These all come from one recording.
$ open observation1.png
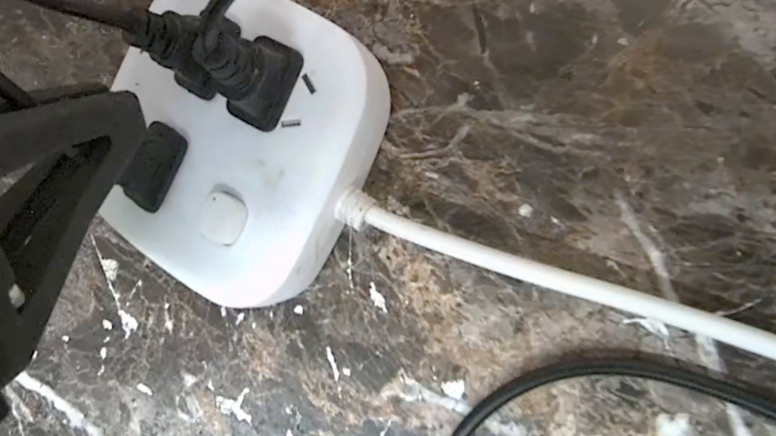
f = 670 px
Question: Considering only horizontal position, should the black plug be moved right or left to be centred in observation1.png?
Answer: right

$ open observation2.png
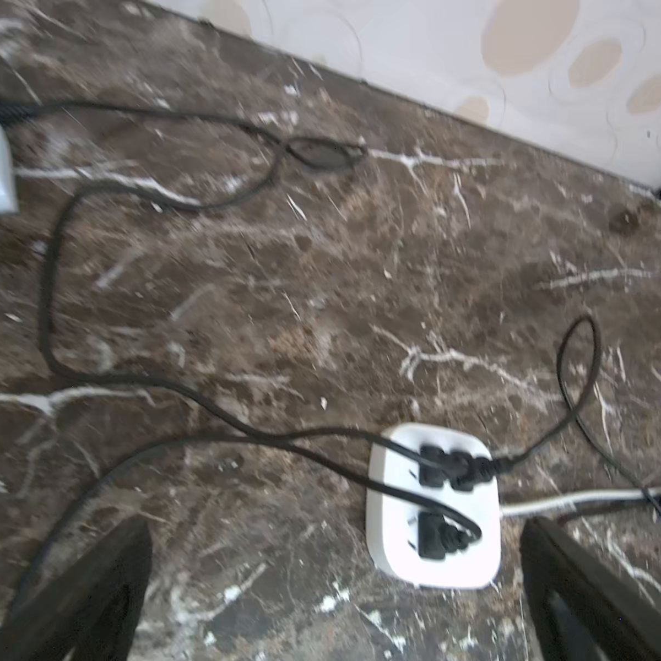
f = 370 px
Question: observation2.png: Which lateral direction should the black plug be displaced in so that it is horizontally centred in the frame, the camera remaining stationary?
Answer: left

